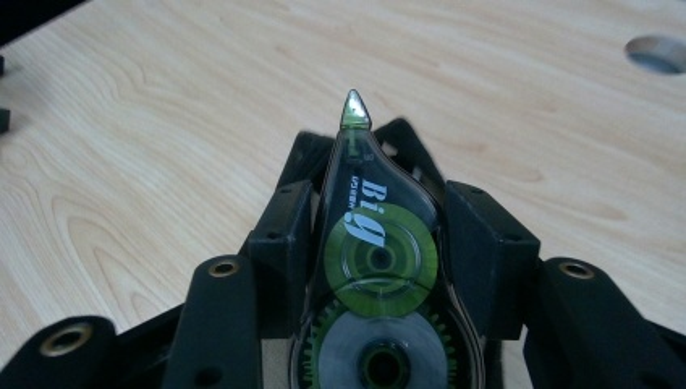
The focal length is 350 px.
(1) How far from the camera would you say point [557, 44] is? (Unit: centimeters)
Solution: 30.0 cm
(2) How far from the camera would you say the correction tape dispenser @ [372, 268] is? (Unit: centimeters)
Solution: 7.7 cm
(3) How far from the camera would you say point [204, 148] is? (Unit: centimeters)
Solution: 27.8 cm
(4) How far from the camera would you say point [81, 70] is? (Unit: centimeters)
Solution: 35.1 cm
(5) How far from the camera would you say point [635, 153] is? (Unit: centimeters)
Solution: 23.6 cm
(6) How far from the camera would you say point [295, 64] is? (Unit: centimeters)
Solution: 32.1 cm
